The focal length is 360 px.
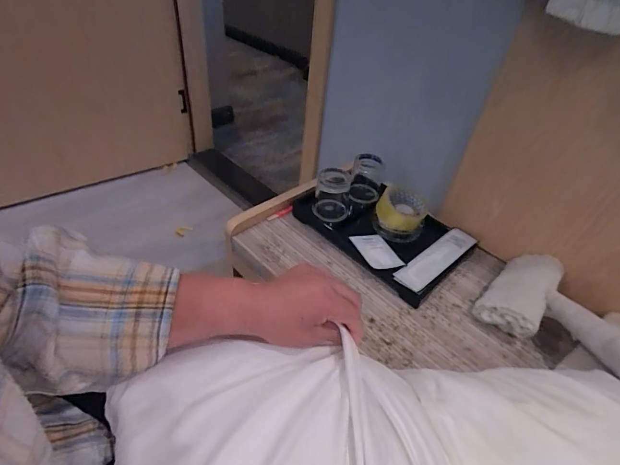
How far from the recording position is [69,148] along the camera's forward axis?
4.498 feet

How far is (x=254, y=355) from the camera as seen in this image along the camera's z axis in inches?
13.58

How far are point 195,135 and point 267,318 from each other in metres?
1.480

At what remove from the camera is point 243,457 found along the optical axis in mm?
271

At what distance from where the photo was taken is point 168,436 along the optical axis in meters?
0.291

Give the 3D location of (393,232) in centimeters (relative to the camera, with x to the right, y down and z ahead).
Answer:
(16.8, 0.0, 72.6)

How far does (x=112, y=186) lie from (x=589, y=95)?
1548 millimetres

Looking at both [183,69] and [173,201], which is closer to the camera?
[183,69]

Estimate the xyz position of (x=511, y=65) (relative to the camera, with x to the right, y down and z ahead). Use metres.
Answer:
(0.345, -0.286, 0.608)

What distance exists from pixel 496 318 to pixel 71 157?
1.514 metres

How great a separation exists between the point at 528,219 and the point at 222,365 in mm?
610

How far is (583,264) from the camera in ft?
2.113

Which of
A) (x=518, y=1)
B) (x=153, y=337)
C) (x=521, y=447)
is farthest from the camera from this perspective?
(x=518, y=1)

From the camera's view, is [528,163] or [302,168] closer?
[528,163]

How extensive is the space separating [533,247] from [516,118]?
0.247 metres

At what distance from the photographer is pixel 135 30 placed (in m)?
1.203

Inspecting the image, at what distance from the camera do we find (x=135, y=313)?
0.309 m

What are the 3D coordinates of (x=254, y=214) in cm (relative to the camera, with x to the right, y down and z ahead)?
(-11.6, -3.8, 75.3)

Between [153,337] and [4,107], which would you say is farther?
[4,107]

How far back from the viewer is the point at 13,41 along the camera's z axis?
3.909 feet

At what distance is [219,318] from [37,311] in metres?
0.139

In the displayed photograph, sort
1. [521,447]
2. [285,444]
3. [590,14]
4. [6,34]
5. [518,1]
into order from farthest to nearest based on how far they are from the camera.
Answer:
[6,34], [518,1], [590,14], [521,447], [285,444]

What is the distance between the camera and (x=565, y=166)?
1.959 ft
